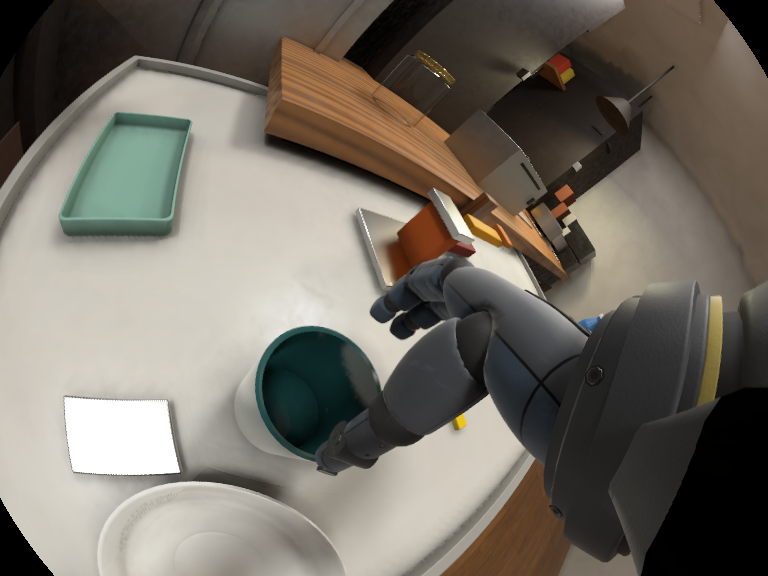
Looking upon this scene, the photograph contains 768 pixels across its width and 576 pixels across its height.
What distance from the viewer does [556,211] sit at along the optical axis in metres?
1.84

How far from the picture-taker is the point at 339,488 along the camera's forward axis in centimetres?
20.3

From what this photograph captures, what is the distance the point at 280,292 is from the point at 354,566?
31.1 cm

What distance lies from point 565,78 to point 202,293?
10.751 ft

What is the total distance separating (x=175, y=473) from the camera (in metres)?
0.12

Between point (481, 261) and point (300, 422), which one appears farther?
point (481, 261)

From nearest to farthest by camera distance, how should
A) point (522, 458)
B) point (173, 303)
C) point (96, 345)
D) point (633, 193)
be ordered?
point (96, 345)
point (173, 303)
point (522, 458)
point (633, 193)

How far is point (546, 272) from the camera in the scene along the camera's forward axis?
1.98 metres

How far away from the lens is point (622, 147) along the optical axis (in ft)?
5.27

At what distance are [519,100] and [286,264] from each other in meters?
3.14

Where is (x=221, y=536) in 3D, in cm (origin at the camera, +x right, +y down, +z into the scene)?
(-12.6, 19.3, 11.0)

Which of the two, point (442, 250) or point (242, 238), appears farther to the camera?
point (442, 250)

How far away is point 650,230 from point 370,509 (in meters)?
3.27

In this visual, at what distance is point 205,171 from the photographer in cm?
28.3

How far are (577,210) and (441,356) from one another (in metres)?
3.26

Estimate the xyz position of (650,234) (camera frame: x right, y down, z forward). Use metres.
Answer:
(2.767, -0.555, 1.693)

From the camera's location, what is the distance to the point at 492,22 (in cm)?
74.9

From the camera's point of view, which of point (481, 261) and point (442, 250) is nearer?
point (442, 250)

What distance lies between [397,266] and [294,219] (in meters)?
0.18

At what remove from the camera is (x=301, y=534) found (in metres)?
0.13

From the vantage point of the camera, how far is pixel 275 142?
1.370 feet

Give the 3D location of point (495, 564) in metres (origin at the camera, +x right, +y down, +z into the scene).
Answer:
(0.801, 1.986, 1.010)

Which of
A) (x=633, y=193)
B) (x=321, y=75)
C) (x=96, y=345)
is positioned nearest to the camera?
(x=96, y=345)
